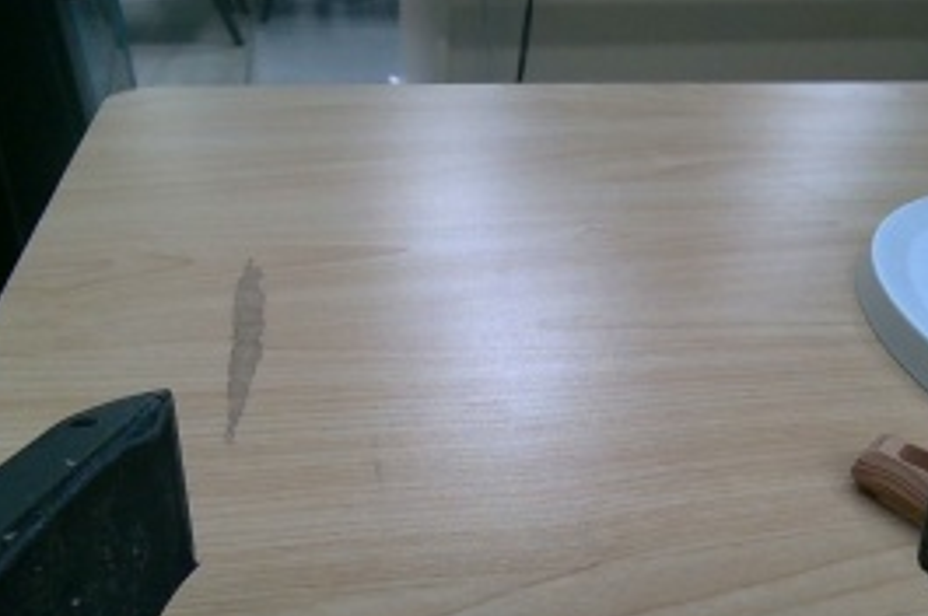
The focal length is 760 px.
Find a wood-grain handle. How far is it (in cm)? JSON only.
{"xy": [894, 467], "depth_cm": 17.5}
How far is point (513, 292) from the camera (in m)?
0.249
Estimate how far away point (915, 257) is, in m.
0.262
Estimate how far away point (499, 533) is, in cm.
16.8
